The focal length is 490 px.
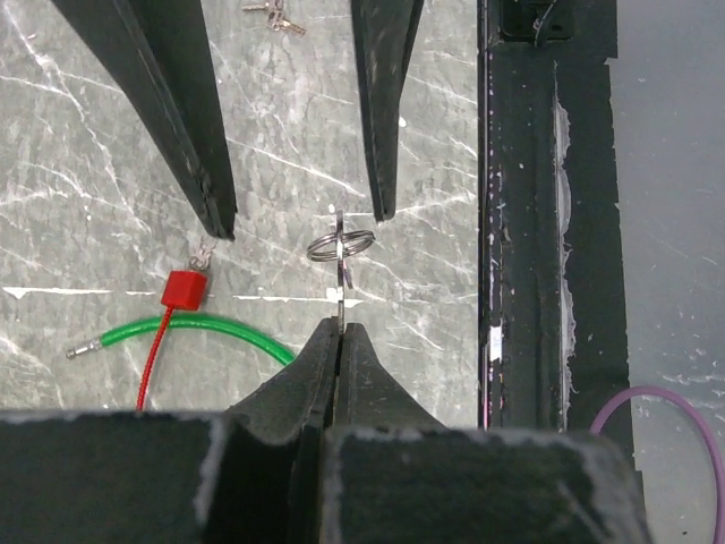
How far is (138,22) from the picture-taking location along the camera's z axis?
0.088 m

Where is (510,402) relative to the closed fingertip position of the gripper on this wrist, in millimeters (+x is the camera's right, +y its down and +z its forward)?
(131, 93, 265)

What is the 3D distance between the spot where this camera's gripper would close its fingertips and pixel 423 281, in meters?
0.293

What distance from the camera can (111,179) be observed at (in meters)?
0.465

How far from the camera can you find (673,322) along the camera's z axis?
0.418 m

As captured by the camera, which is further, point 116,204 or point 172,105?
point 116,204

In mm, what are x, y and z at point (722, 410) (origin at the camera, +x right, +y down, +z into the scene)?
(303, 117, 404)

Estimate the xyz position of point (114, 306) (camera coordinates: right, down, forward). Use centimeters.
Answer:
(-22.3, 3.1, 44.1)

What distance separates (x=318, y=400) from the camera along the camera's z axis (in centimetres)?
8.7

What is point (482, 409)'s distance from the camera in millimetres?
415

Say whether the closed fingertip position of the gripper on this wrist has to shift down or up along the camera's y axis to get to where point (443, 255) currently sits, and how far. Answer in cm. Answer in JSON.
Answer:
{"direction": "up", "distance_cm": 3.3}

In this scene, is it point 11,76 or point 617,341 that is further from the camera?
point 11,76

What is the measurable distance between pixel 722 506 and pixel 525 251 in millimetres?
259

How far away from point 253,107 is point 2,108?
25.0 cm

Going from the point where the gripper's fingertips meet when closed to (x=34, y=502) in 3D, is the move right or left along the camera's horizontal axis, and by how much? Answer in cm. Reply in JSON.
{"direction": "left", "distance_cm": 1.6}

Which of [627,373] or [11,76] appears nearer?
[627,373]

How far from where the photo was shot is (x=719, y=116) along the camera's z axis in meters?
0.453

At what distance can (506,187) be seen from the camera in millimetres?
449

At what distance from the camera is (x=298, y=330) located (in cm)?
43.2

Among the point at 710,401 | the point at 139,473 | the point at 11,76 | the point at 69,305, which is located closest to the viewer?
the point at 139,473

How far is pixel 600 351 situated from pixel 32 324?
0.504m

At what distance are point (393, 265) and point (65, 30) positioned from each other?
41.3 cm

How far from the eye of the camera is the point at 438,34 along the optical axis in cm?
48.1

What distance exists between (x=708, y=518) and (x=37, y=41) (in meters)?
0.756

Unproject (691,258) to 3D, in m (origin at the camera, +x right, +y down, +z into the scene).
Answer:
(0.293, -0.012, 0.429)

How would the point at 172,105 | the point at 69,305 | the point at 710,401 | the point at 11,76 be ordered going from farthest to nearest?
the point at 11,76
the point at 69,305
the point at 710,401
the point at 172,105

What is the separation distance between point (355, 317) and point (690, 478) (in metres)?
0.308
